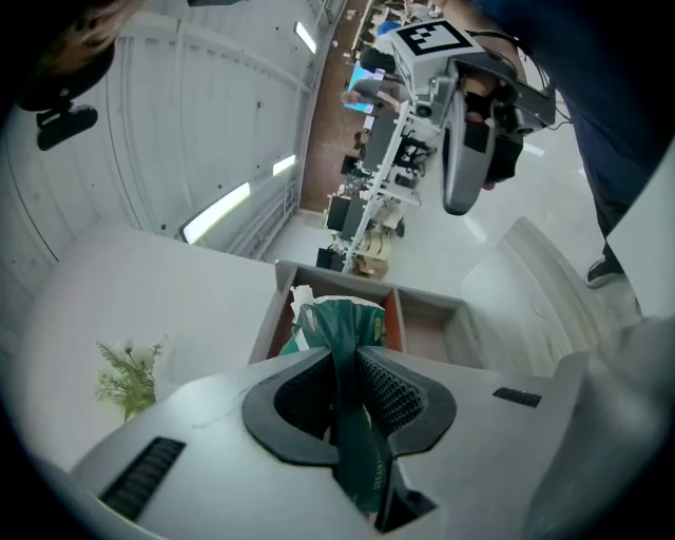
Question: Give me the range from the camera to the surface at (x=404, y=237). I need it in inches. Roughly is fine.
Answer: 99

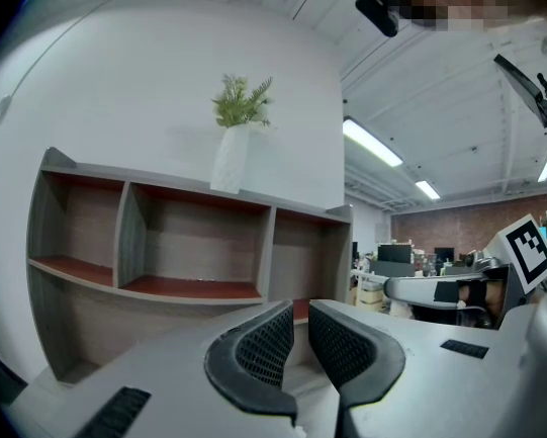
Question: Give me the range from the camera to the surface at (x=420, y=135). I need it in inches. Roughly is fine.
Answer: 56

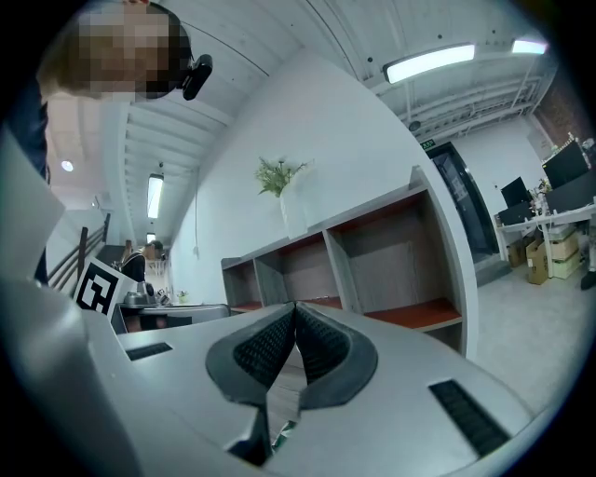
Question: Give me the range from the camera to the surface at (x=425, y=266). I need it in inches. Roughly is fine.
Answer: 12

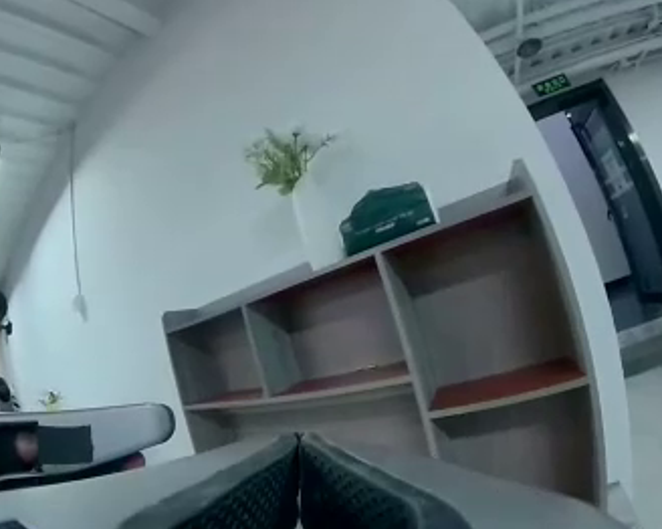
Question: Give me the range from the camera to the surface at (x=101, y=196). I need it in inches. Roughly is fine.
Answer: 47

